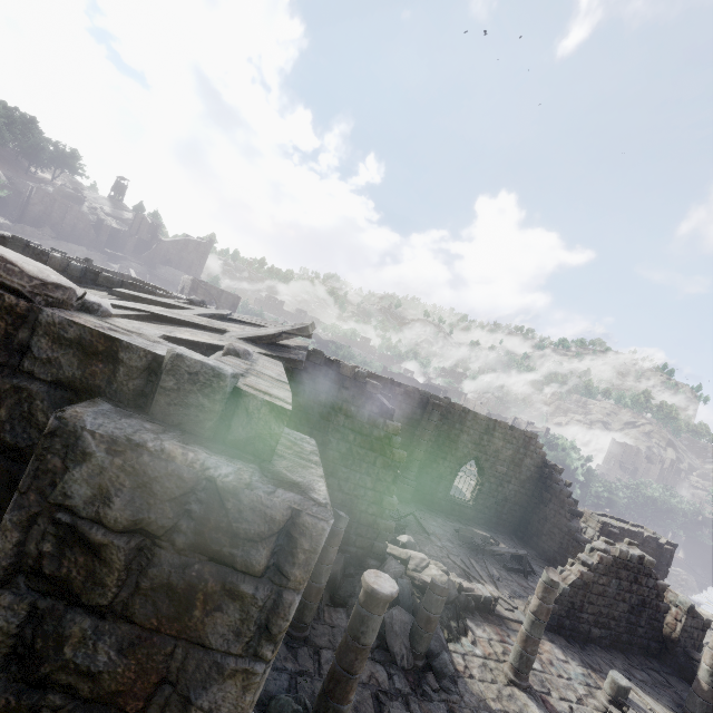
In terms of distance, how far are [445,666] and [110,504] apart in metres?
12.0

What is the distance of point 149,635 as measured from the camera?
5.10 ft

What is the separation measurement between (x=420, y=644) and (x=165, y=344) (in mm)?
11330

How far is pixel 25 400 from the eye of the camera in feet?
5.69

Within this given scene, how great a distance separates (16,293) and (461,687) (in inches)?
510

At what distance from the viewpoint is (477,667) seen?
10555mm

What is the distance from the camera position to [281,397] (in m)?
2.25

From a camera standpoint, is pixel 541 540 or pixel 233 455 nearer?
pixel 233 455

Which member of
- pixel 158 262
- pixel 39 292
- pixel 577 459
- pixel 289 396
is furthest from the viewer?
pixel 158 262

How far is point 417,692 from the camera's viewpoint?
896 centimetres

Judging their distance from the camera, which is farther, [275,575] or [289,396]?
[289,396]

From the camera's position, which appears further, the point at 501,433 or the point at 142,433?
the point at 501,433

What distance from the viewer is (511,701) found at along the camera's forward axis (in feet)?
32.1

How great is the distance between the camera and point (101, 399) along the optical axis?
1.75 m

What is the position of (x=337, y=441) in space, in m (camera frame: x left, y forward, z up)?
(0.66, 12.12, -2.90)

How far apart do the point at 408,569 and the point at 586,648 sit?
7.90m

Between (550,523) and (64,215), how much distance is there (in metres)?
82.8

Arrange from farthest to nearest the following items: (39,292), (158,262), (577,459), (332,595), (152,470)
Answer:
(158,262) > (577,459) > (332,595) > (39,292) > (152,470)

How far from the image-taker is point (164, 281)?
235 feet

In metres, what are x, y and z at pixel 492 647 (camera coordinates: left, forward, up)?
(-4.47, 11.67, -9.54)

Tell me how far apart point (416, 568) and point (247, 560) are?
1367 centimetres

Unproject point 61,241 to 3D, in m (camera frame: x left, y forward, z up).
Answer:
(49.75, 60.19, 19.47)

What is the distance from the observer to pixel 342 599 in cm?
1127
